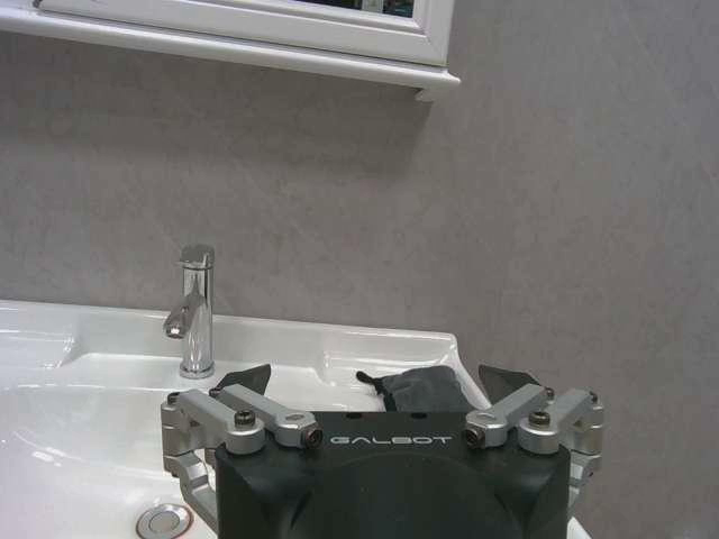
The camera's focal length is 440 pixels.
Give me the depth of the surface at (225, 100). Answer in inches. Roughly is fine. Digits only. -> 24
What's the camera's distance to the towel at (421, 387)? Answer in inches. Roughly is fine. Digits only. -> 22
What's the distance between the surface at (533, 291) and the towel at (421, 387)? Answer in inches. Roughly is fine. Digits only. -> 10
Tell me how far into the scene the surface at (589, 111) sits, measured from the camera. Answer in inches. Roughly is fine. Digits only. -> 25
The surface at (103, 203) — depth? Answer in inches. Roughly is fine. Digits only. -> 25
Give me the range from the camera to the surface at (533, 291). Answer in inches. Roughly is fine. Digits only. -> 27
